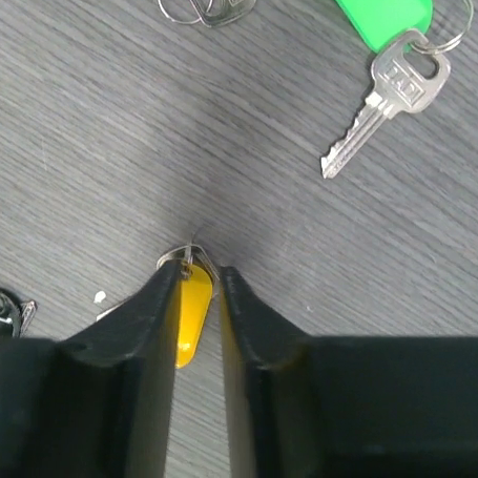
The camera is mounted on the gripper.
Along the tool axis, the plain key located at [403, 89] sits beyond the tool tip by 4 centimetres.
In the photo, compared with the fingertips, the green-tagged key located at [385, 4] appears higher.
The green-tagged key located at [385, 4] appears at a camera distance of 13 centimetres.
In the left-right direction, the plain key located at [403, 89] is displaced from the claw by 7 centimetres to the right.
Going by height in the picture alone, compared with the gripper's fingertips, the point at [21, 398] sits lower.
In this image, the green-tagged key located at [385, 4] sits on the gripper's right.
